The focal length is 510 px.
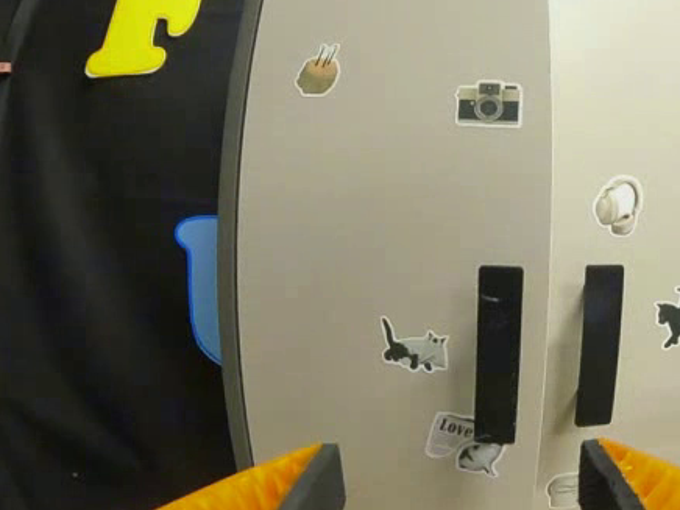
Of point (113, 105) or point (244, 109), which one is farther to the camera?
point (113, 105)

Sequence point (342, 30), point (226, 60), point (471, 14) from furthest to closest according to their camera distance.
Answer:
1. point (226, 60)
2. point (342, 30)
3. point (471, 14)

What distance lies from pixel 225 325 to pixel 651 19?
44.2cm

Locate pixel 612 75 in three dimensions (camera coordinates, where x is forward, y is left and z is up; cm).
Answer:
(30.9, -19.9, 15.3)

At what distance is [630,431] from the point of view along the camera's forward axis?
1.061 ft

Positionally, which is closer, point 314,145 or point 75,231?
point 314,145

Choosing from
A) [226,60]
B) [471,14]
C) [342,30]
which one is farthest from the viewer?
[226,60]

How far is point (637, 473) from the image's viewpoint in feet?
0.35

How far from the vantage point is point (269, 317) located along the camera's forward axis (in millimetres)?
369

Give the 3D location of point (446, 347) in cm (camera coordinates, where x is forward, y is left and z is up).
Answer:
(32.2, -6.9, -7.1)

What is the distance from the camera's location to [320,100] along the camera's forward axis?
343 mm

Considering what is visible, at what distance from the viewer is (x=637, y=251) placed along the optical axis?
314 millimetres

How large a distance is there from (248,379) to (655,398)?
0.32 m

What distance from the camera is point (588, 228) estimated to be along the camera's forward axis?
319 millimetres

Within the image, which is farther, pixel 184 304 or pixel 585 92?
pixel 184 304

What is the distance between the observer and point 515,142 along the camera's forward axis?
292 millimetres

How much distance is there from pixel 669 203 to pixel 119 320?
0.89 meters

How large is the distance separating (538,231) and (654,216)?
0.352 feet

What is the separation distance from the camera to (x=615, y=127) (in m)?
0.31

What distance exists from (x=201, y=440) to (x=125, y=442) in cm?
17.7

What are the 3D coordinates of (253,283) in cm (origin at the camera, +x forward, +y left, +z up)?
(37.2, 6.6, -2.4)

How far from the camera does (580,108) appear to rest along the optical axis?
0.32 metres

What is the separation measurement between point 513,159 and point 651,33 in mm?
186
